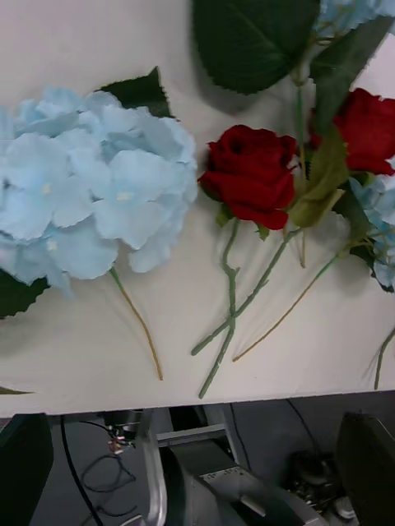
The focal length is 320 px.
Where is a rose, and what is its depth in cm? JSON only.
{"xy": [251, 173], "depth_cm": 24.4}
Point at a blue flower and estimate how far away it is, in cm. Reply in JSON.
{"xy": [91, 182], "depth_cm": 16.6}
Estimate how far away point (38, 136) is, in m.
0.153
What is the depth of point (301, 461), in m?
2.024
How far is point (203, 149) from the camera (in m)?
0.284
